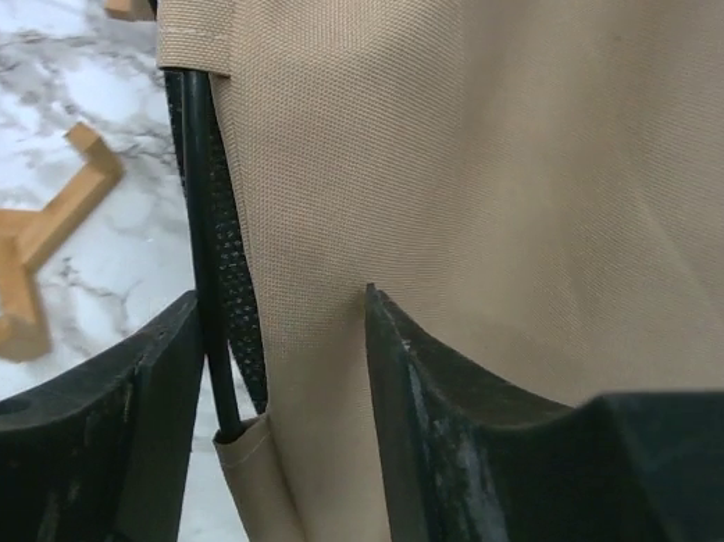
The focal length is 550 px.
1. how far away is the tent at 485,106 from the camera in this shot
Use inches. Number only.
5.9
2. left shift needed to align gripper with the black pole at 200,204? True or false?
true
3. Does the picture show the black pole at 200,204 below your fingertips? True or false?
false
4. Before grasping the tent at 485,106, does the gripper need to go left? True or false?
false
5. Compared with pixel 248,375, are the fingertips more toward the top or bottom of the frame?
top
